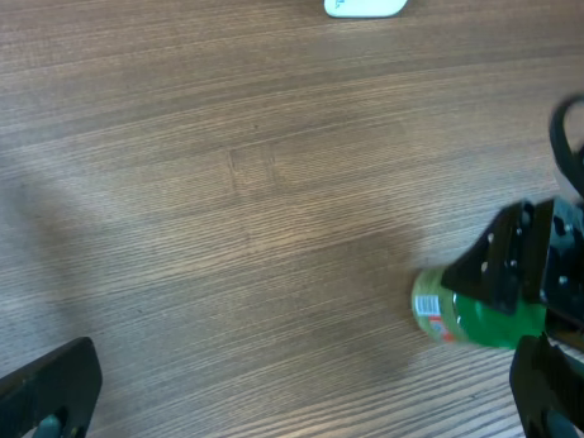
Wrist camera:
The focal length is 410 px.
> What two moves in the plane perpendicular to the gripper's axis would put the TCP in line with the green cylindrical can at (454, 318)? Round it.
Right 11 centimetres and down 13 centimetres
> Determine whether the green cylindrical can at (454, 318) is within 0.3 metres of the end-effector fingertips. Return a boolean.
True
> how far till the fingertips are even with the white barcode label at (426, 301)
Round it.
20 centimetres
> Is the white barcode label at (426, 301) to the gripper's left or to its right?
Right
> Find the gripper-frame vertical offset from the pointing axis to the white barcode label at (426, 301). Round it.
Down 14 centimetres
